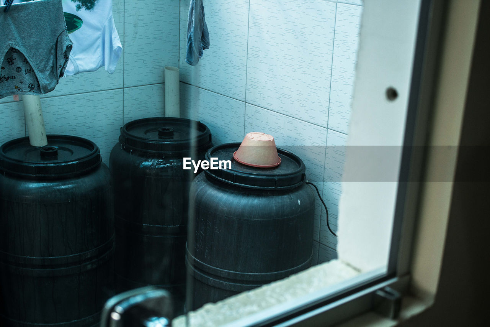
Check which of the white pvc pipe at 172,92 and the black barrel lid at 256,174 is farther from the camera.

The white pvc pipe

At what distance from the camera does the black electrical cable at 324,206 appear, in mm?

Approximately 3491 mm

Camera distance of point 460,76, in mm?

Approximately 1851 mm

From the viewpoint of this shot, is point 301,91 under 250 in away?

Yes

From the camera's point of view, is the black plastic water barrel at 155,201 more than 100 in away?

Yes

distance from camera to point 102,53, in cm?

Approximately 365.3 cm

